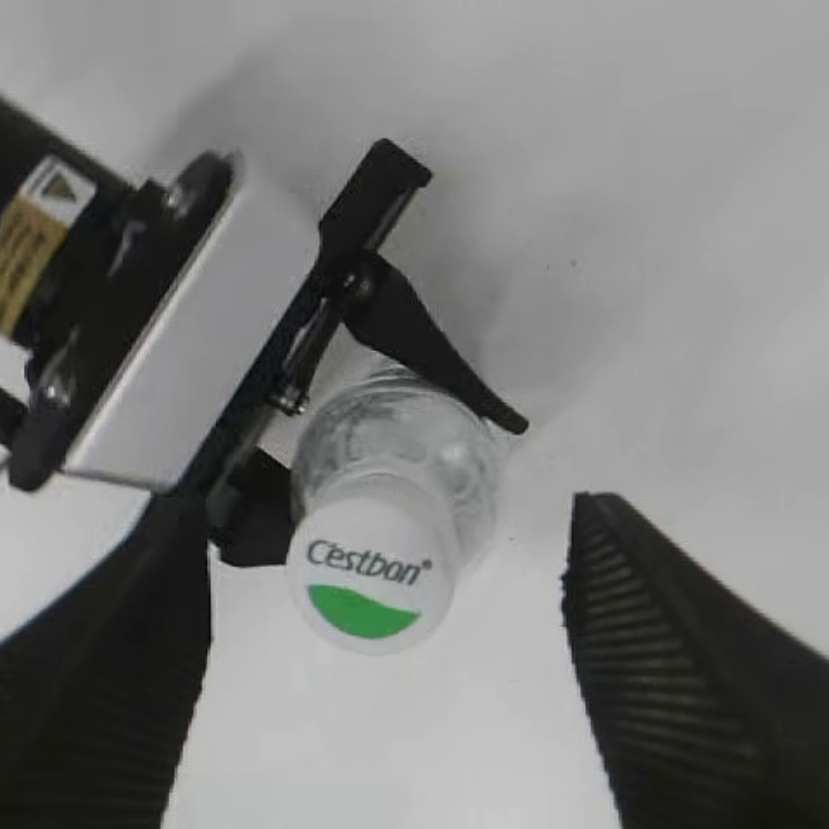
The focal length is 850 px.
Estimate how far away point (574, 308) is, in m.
0.321
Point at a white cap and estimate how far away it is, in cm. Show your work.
Location: (373, 553)
Edges: (345, 485), (404, 646)
Span in the image = √((404 − 345)² + (646 − 485)²) = 171 px
Physical span ≈ 3.1 cm
Distance = focal length × physical span / span in the image = 850 × 3.1 / 171 = 15.4 cm
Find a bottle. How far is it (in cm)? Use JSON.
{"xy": [396, 467], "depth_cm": 17.2}
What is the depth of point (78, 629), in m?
0.084
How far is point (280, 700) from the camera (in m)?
0.344
